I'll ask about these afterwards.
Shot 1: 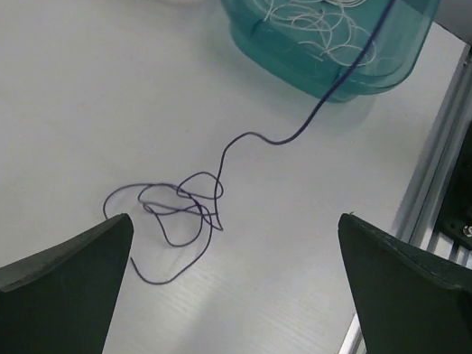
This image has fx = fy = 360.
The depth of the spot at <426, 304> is 0.080 m.
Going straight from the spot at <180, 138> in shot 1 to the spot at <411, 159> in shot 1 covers 0.300 m.
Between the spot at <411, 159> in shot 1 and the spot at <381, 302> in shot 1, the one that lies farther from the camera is the spot at <411, 159> in shot 1.
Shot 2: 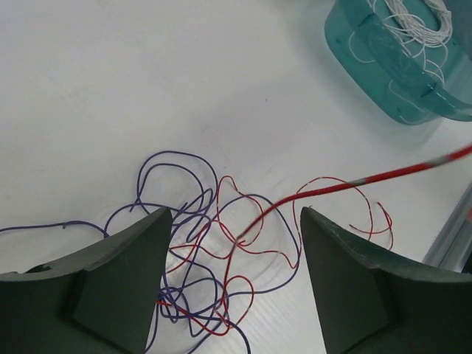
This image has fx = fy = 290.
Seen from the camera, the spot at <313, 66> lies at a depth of 0.370 m.
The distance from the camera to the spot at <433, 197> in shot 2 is 0.376 m.
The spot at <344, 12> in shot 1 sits 0.531 m from the camera.
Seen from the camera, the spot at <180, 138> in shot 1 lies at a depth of 0.396 m.
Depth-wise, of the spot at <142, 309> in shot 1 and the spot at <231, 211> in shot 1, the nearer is the spot at <142, 309> in shot 1.
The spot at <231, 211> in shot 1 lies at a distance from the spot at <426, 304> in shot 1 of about 0.301 m.
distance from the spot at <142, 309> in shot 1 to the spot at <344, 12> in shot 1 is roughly 0.489 m
